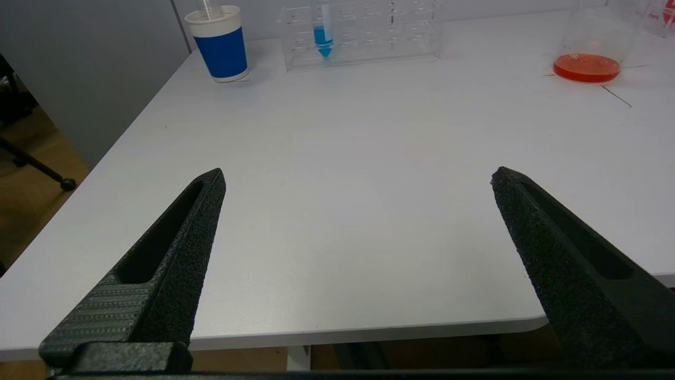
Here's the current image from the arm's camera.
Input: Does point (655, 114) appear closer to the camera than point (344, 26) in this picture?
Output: yes
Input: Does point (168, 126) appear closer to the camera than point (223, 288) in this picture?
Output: no
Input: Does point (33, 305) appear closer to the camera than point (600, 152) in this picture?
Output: yes
